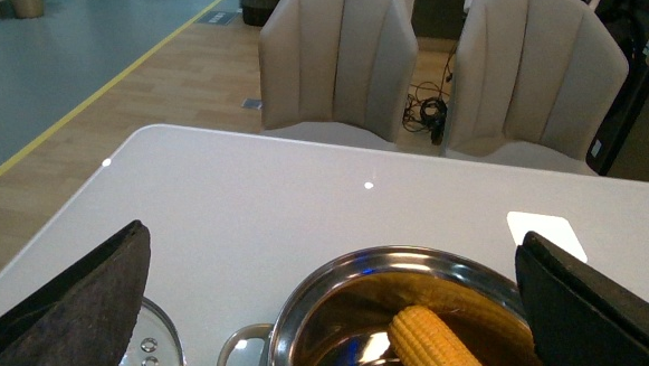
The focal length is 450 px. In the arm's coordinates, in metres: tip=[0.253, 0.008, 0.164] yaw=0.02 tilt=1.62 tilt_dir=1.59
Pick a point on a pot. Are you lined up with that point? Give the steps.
Pot: pixel (297, 320)
Where the gripper would land, going straight down: below the picture
Offset right in the picture: about 0.003 m
Offset up in the picture: about 0.167 m
Picture right, in the arm's axes = (cos(yaw), sin(yaw)) = (cos(0.02), sin(0.02)) = (1.000, 0.020)
Picture up, in the arm's axes = (-sin(yaw), cos(yaw)) = (-0.020, 1.000)
Move = offset right * picture right + offset up * picture up = 0.003 * (1.000, 0.020) + 0.167 * (-0.020, 1.000) = (0.000, 0.167) m
New position = tip + move = (0.253, 0.008) + (0.000, 0.167) = (0.253, 0.175) m
Length of the move = sqrt(0.000^2 + 0.167^2) = 0.167 m
Lined up (within 0.02 m)? 0.167 >= 0.02, so no
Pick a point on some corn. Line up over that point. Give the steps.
Corn: pixel (448, 364)
Where the gripper would land, going straight down: below the picture
Offset right in the picture: about 0.128 m
Offset up in the picture: about 0.160 m
Picture right, in the arm's axes = (cos(yaw), sin(yaw)) = (cos(0.02), sin(0.02)) = (1.000, 0.020)
Picture up, in the arm's axes = (-sin(yaw), cos(yaw)) = (-0.020, 1.000)
Move = offset right * picture right + offset up * picture up = 0.128 * (1.000, 0.020) + 0.160 * (-0.020, 1.000) = (0.125, 0.163) m
New position = tip + move = (0.253, 0.008) + (0.125, 0.163) = (0.378, 0.171) m
Length of the move = sqrt(0.125^2 + 0.163^2) = 0.205 m
Lined up before the move (within 0.02 m)? 0.205 >= 0.02, so no
